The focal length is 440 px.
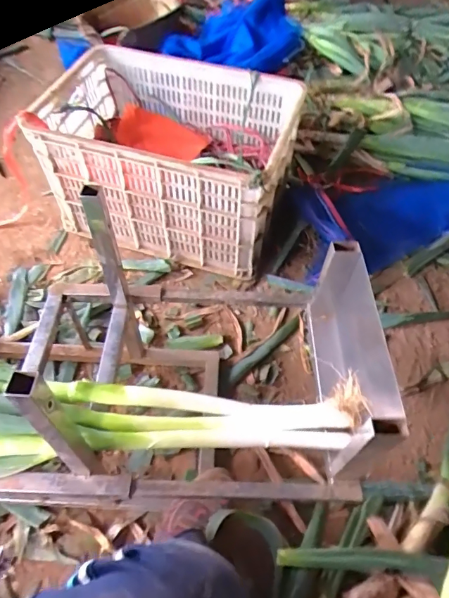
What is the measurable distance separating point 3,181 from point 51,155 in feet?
1.22

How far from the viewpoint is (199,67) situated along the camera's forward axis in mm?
914

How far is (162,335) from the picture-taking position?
93.5 centimetres

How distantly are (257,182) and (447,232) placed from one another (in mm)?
560

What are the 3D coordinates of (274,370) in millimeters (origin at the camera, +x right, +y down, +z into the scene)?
(101, 143, 875)

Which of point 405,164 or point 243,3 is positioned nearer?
point 405,164

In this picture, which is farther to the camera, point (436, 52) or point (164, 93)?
point (436, 52)

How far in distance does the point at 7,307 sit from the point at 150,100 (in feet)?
2.02

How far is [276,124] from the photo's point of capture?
3.320 feet

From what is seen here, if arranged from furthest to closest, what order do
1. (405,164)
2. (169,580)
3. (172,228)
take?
(405,164) → (172,228) → (169,580)

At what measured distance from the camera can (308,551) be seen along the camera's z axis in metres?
0.62

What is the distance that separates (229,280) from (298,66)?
0.74 metres

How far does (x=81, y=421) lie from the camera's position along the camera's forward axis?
59.5 centimetres

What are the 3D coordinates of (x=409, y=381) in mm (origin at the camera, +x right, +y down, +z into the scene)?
(361, 162, 851)

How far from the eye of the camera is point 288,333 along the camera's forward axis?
918mm

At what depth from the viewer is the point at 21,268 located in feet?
3.41

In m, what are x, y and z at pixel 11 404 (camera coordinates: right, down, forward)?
(-0.272, 0.135, 0.557)

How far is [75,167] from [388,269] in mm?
726

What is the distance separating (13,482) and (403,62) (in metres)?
1.35

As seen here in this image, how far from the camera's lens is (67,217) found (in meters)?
1.07

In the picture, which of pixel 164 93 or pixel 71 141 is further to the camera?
pixel 164 93

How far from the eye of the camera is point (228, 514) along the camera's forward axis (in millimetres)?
635

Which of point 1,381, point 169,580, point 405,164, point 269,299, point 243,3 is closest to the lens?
point 169,580
